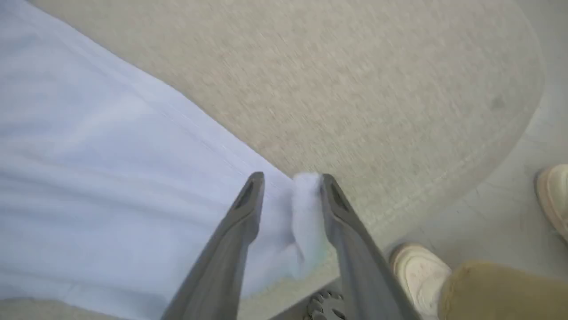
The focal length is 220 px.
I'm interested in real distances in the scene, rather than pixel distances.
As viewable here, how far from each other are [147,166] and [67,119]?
6.3 cm

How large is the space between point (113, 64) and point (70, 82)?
3.0cm

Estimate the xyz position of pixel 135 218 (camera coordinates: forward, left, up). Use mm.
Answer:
(122, 84, -33)

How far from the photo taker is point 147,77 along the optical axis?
14.1cm

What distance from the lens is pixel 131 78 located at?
139mm

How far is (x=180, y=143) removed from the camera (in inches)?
5.09

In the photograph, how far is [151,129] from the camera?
130 millimetres

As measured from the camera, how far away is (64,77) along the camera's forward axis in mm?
139

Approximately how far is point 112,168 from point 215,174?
0.062 m

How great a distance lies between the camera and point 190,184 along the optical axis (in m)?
0.125

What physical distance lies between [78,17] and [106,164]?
0.140m

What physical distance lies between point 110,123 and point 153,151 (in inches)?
1.29

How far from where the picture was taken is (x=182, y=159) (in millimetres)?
127

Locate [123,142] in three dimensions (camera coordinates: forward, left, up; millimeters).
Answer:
(128, 95, 10)

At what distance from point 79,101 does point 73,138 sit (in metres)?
0.027

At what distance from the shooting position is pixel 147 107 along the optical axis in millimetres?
133

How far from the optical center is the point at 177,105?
0.133 meters

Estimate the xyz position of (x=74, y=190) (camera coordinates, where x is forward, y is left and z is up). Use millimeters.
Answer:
(121, 120, -18)
